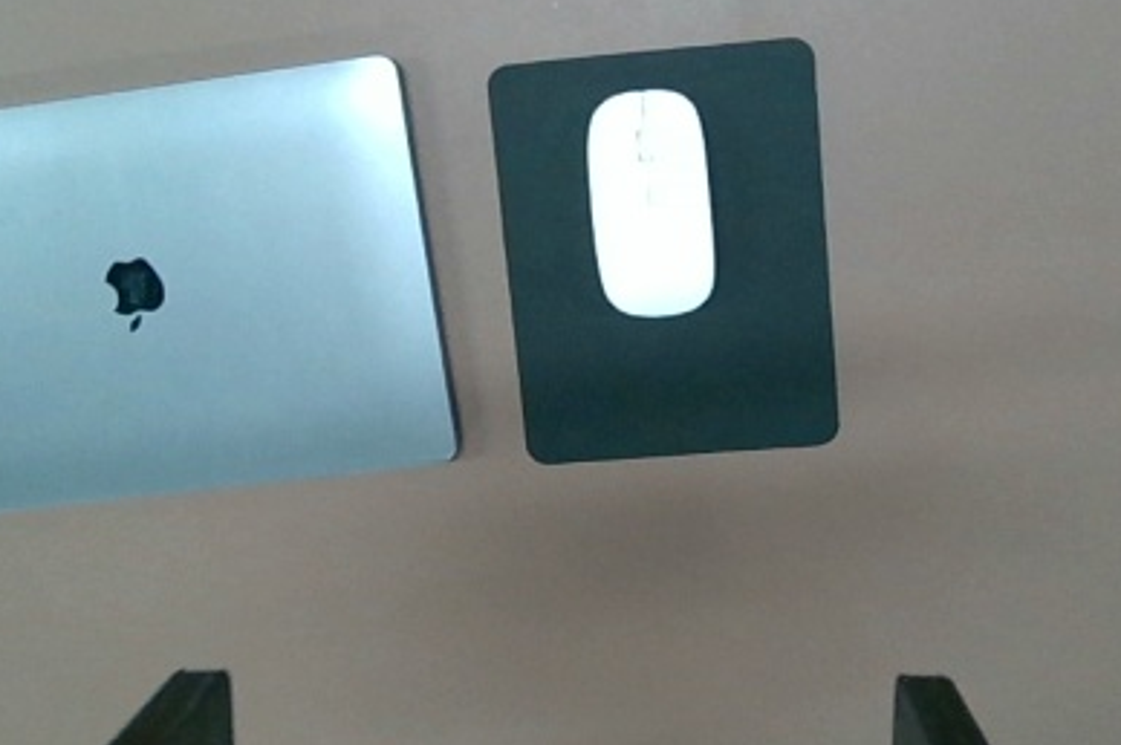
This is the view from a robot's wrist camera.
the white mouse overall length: 11.5 cm
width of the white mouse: 6.0 cm
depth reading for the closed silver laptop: 57.6 cm
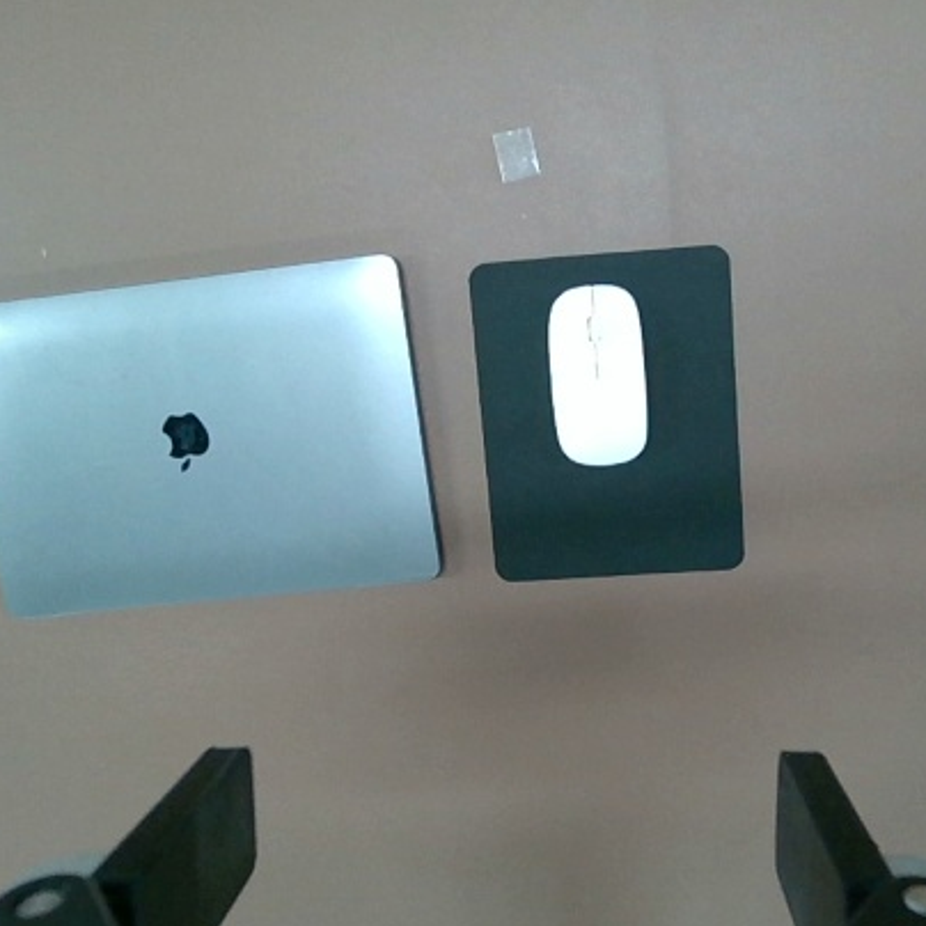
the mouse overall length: 11.5 cm
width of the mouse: 6.0 cm
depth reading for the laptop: 57.5 cm
